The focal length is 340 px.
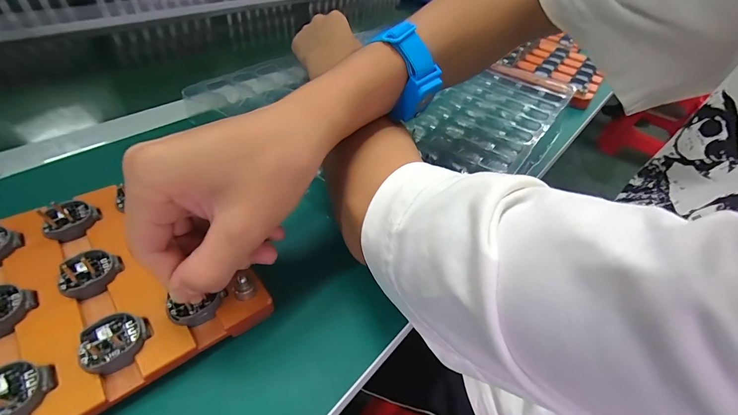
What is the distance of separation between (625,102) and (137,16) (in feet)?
2.23

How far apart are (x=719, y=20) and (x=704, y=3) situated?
1.5cm

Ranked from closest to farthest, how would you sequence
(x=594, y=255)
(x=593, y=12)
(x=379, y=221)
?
1. (x=594, y=255)
2. (x=379, y=221)
3. (x=593, y=12)

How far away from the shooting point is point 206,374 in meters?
0.18

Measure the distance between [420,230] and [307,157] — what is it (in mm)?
63

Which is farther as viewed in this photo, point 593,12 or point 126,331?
point 593,12

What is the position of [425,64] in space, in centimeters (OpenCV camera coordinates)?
(3.5, -8.8, 21.0)

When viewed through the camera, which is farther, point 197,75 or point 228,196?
point 197,75

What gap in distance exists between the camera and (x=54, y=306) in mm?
184

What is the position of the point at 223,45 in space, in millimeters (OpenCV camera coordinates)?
(-485, -538, 1141)

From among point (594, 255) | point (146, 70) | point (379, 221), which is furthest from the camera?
point (146, 70)

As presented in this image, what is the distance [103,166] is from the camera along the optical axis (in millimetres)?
312

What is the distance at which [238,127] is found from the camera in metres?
0.16

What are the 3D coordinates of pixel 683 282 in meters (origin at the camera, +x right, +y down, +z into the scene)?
(0.075, 0.018, 0.082)

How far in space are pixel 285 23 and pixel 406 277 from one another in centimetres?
124.0

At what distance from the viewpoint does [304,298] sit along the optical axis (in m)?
0.22

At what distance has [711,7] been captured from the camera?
211 millimetres

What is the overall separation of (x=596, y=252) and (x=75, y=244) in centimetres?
27.6

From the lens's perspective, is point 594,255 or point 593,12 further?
point 593,12

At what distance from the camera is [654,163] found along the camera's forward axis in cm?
25.1

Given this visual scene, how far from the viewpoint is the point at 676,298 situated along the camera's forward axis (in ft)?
0.27

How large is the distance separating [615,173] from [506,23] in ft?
6.42

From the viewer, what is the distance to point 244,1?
26.05 inches
